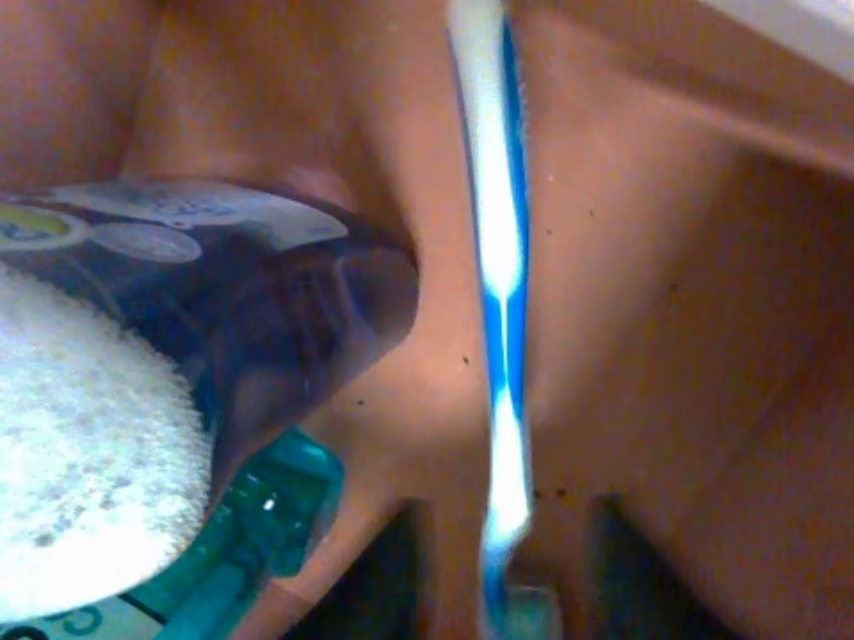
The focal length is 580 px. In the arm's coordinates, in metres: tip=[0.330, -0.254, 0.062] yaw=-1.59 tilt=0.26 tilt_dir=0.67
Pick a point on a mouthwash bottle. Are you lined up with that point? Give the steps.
Mouthwash bottle: at (169, 308)
Spot straight below the gripper: (551, 382)
Gap right in the image ≈ -0.043 m
Gap up in the image ≈ 0.038 m
Image right, in the arm's axes = (cos(yaw), sin(yaw)) = (cos(-1.59), sin(-1.59)) = (-0.019, -1.000)
Image up, in the arm's axes = (-sin(yaw), cos(yaw)) = (1.000, -0.019)
Move = gap right · image right + gap up · image up = -0.043 · (-0.019, -1.000) + 0.038 · (1.000, -0.019) = (0.039, 0.042) m
Goal = tip + move = (0.330, -0.254) + (0.039, 0.042) = (0.369, -0.212) m
Distance to move = √(0.039² + 0.042²) = 0.057 m
Lined up (within 0.02 m)? 0.057 ≥ 0.02, so no
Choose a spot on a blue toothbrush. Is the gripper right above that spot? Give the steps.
Blue toothbrush: at (486, 72)
Spot straight below the gripper: (551, 382)
Gap right in the image ≈ -0.017 m
Gap up in the image ≈ 0.080 m
Image right, in the arm's axes = (cos(yaw), sin(yaw)) = (cos(-1.59), sin(-1.59)) = (-0.019, -1.000)
Image up, in the arm's axes = (-sin(yaw), cos(yaw)) = (1.000, -0.019)
Move = gap right · image right + gap up · image up = -0.017 · (-0.019, -1.000) + 0.080 · (1.000, -0.019) = (0.080, 0.015) m
Goal = tip + move = (0.330, -0.254) + (0.080, 0.015) = (0.410, -0.239) m
Distance to move = √(0.080² + 0.015²) = 0.081 m
Lined up (within 0.02 m)? 0.081 ≥ 0.02, so no
